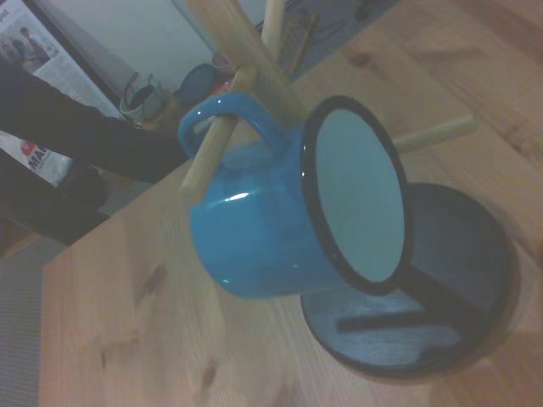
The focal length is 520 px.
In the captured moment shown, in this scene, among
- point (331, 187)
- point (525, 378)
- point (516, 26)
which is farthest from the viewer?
point (516, 26)

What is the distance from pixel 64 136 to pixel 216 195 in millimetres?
1330

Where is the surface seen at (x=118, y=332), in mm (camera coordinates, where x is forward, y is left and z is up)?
(531, 153, -128)

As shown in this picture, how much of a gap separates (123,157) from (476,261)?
52.29 inches

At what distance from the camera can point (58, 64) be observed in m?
2.000

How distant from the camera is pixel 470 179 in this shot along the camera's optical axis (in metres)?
0.411

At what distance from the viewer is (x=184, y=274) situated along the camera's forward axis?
52.7 cm

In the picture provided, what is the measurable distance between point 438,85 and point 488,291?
218 millimetres

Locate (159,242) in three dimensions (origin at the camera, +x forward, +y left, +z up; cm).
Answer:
(57.6, 12.1, -4.0)

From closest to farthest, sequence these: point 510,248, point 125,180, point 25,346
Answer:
point 510,248, point 25,346, point 125,180

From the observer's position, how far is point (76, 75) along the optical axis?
6.700 ft

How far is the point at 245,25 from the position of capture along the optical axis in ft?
0.783

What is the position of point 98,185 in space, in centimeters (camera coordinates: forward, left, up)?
(221.2, 72.1, 9.3)

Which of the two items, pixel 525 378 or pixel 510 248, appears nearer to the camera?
pixel 525 378

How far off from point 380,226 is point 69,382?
16.47 inches

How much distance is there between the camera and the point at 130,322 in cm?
53.0

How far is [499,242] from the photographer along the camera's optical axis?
1.194ft

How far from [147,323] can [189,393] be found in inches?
3.99

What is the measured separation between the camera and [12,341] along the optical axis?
197.0cm

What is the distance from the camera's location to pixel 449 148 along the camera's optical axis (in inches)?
17.24

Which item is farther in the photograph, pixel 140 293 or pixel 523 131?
pixel 140 293

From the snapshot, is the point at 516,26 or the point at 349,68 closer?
the point at 516,26

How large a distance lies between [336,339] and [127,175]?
1.332 m
